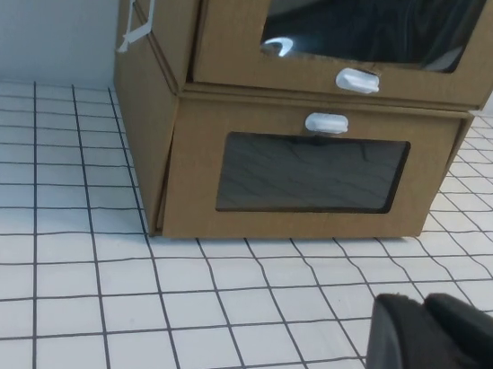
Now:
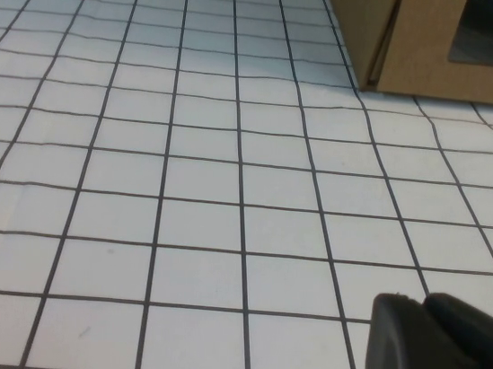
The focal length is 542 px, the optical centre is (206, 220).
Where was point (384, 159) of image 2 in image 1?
[169, 308]
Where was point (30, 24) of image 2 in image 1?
out of view
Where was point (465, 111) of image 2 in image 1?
[239, 247]
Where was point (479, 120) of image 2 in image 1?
[250, 255]
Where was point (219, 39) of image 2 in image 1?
[19, 191]
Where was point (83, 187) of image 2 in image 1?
out of view
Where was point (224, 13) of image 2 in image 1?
[25, 161]
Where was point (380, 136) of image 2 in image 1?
[166, 285]
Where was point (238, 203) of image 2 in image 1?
out of view
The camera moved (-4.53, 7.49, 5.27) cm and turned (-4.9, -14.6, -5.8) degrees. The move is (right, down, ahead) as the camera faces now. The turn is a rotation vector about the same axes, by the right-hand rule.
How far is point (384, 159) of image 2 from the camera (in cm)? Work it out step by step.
In image 1: (169, 308)
Lens distortion: small
With the camera's turn undone = (169, 308) rotated by (4.9, 14.6, 5.8) degrees = (301, 265)
Parallax in y = 265 - 159 = 106 px
Pixels from centre = 265 - 220 = 45 px
Depth = (focal length * move down - pixels from centre * move ahead) / parallax = (542 * 7.49 - 45 * 5.27) / 106 = (4059.58 - 237.15) / 106 = 3822.43 / 106 = 36.1 cm
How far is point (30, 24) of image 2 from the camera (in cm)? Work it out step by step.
In image 1: out of view, so can't triangulate
Estimated depth ~ 44.6 cm
